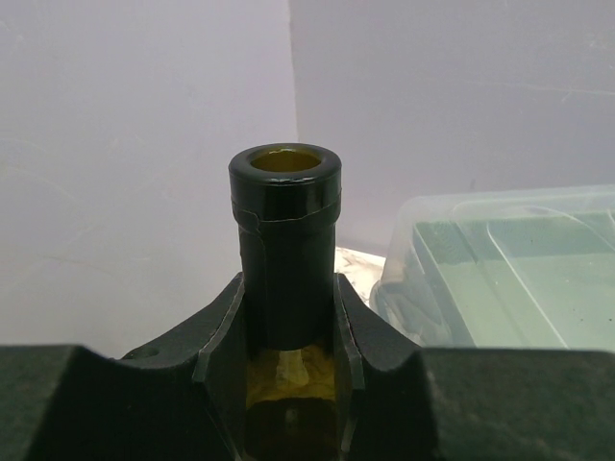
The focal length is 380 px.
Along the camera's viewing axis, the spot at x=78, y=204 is 8 in out.
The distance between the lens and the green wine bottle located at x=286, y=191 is 3 in.
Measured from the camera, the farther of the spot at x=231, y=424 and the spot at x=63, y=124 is the spot at x=63, y=124.
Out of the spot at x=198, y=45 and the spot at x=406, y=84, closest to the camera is the spot at x=198, y=45.
